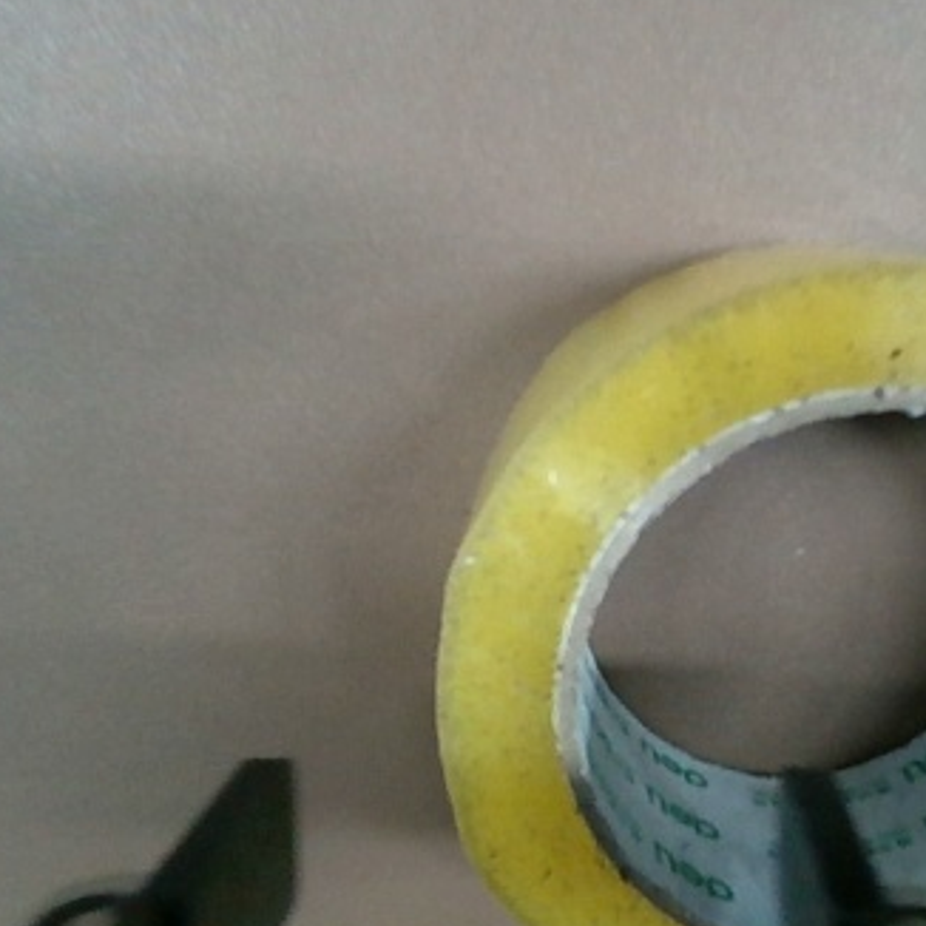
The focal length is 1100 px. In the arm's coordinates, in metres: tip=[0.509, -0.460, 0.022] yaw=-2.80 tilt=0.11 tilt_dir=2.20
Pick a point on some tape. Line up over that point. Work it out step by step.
Tape: at (881, 350)
Going straight down, the gripper lands at: (536, 848)
Error right in the picture ≈ 0.043 m
Error up in the picture ≈ 0.076 m
Picture right, in the arm's axes = (cos(yaw), sin(yaw)) = (cos(-2.80), sin(-2.80)) = (-0.942, -0.335)
Picture up, in the arm's axes = (-sin(yaw), cos(yaw)) = (0.335, -0.942)
Move = error right * picture right + error up * picture up = 0.043 * (-0.942, -0.335) + 0.076 * (0.335, -0.942) = (-0.015, -0.086) m
Goal = tip + move = (0.509, -0.460) + (-0.015, -0.086) = (0.494, -0.546) m
Length of the move = sqrt((-0.015)^2 + (-0.086)^2) = 0.087 m
Lined up before moving (within 0.02 m)? 0.087 >= 0.02, so no
